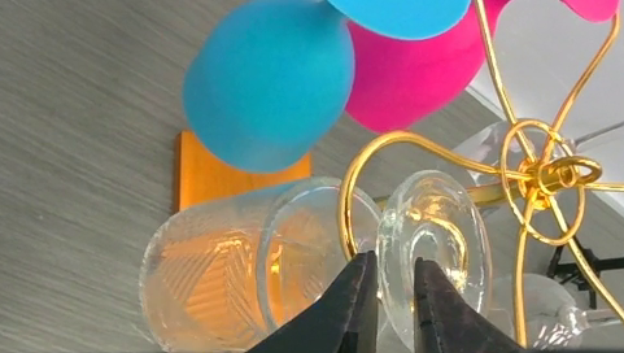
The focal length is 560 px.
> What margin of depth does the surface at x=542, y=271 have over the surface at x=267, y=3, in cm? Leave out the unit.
42.7
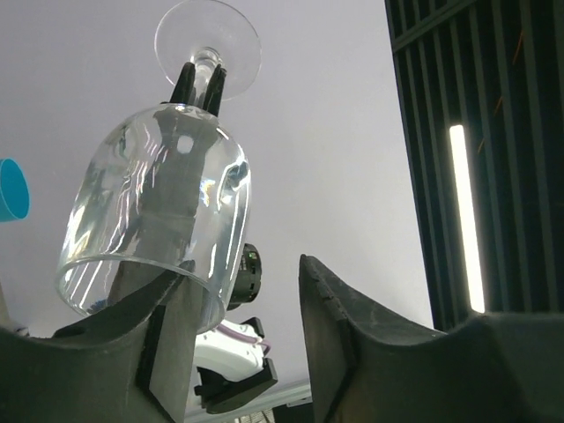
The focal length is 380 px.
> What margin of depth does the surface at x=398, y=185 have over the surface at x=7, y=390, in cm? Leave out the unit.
90.4
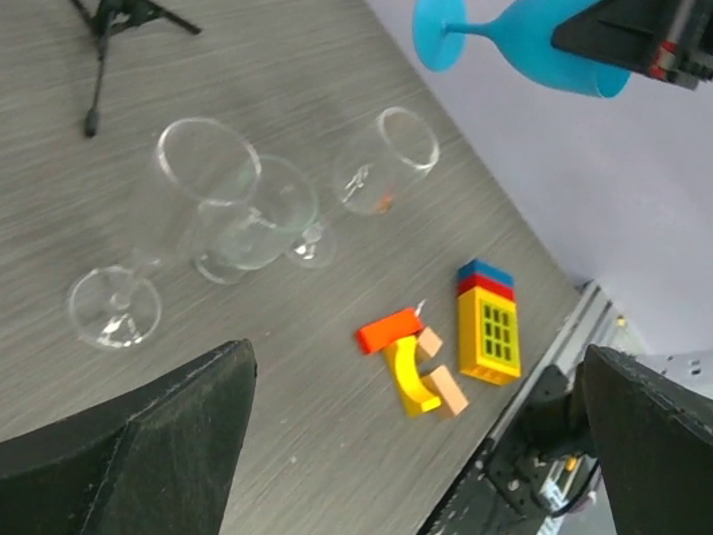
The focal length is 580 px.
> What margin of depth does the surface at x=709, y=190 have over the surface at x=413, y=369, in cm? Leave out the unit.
11.1
